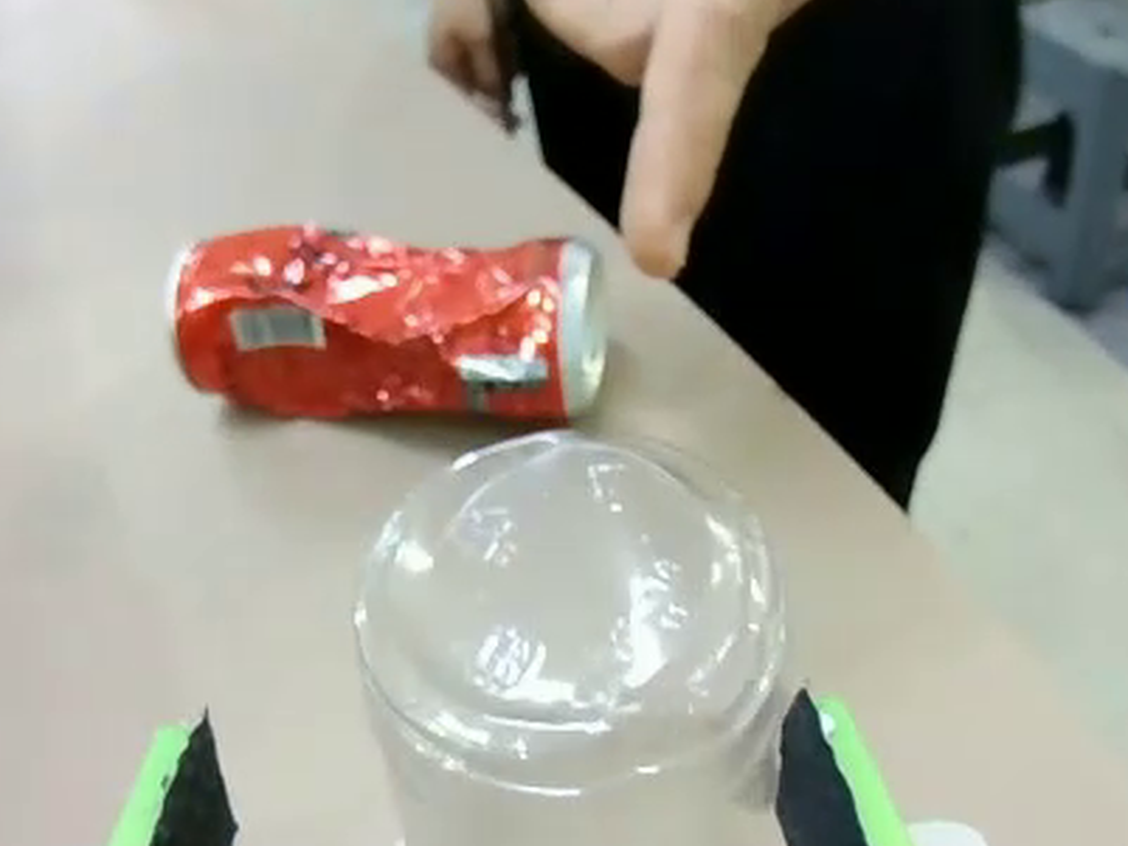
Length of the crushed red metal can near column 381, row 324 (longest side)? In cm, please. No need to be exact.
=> 13 cm
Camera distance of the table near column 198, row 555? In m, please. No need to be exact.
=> 0.29 m
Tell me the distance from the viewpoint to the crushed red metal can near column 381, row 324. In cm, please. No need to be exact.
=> 28 cm
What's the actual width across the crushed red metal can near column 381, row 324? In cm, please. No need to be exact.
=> 5 cm
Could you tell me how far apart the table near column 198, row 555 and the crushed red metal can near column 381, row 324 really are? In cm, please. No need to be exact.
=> 8 cm
